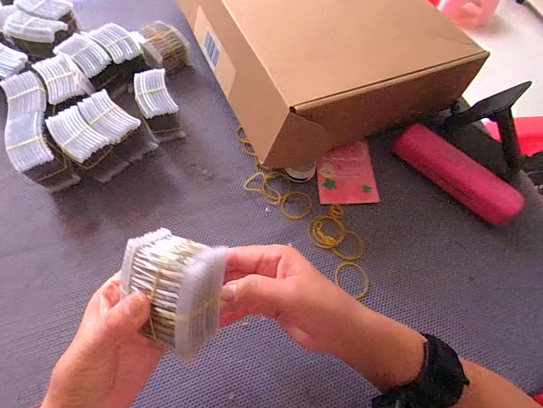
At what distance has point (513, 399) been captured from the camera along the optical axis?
0.818 ft

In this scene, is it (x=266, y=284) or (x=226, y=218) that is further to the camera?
(x=226, y=218)

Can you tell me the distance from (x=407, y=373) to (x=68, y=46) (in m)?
0.489

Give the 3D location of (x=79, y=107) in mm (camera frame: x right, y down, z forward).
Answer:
(-209, -105, 350)

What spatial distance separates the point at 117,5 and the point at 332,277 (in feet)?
1.755

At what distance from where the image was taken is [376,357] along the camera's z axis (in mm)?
245

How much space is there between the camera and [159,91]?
1.198ft

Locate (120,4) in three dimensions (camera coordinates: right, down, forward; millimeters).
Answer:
(-244, -321, 521)

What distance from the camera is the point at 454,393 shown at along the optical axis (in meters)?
0.234

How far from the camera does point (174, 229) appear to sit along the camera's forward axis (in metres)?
0.356

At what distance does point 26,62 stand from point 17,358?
320 millimetres

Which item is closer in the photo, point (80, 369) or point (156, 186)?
point (80, 369)

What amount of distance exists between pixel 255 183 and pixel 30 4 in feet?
1.262

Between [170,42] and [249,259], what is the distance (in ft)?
1.106

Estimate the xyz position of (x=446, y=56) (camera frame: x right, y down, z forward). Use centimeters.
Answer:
(20.6, -17.4, 38.1)

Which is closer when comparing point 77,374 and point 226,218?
point 77,374

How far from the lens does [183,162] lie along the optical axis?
388 millimetres

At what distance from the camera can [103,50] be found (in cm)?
38.8

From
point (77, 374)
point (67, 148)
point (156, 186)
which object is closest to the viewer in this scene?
point (77, 374)

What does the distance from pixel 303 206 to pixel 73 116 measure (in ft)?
0.875

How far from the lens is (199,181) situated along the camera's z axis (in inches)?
15.00

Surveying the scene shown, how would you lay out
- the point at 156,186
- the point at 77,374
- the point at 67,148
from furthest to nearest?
1. the point at 156,186
2. the point at 67,148
3. the point at 77,374

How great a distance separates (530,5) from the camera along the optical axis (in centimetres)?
126.8
